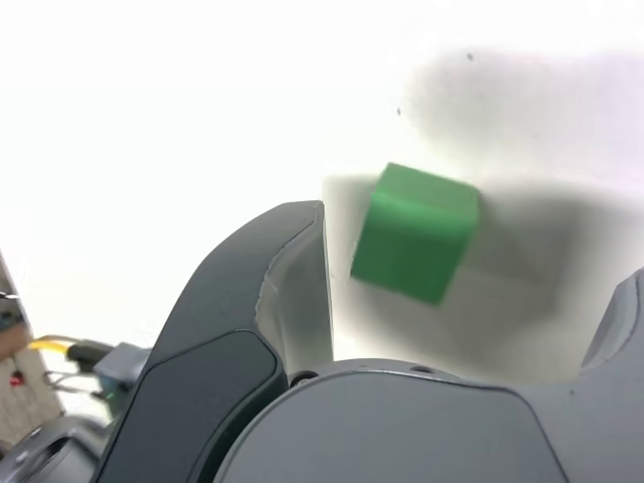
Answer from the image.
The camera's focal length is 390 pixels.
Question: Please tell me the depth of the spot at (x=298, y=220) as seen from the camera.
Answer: around 10.5 centimeters

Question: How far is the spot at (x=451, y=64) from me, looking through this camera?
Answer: around 15.3 centimeters

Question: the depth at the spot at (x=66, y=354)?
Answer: around 31.4 centimeters

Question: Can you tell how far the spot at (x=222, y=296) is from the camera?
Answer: around 8.2 centimeters

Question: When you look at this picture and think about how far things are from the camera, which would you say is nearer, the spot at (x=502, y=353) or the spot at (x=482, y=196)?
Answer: the spot at (x=482, y=196)

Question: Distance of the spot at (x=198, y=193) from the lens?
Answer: around 22.2 centimeters

